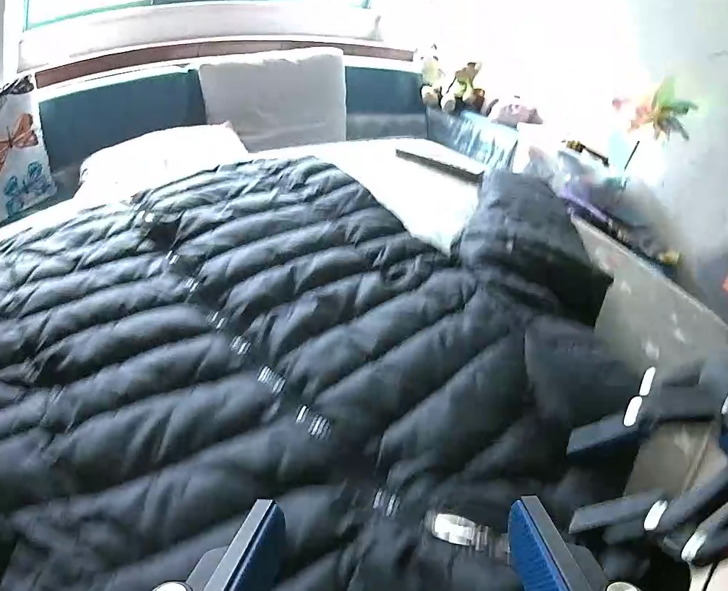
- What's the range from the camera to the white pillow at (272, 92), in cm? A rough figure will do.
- About 175 cm.
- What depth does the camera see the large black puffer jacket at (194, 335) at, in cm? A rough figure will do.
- About 29 cm.
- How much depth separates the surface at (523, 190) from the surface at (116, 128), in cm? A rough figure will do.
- 93 cm behind.
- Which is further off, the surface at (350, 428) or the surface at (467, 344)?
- Farther: the surface at (467, 344)
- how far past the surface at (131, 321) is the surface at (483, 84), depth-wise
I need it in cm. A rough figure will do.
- Around 206 cm deeper.
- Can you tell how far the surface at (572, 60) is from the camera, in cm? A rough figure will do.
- About 184 cm.
